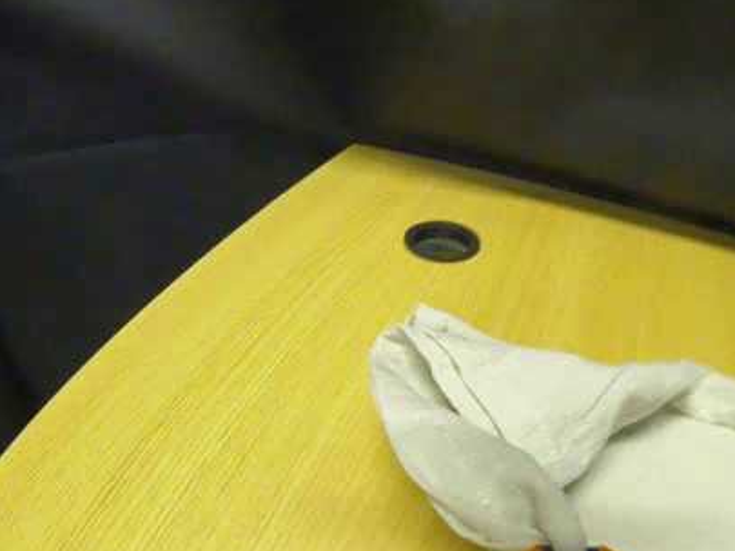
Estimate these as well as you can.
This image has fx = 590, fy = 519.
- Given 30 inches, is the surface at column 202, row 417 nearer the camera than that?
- Yes
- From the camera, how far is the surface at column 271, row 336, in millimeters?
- 324 millimeters
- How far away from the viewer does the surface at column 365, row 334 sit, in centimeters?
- 33 centimeters
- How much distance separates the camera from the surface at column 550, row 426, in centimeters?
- 23 centimeters
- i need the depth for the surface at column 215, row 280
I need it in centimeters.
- 37 centimeters
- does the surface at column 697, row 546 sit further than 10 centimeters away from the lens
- Yes
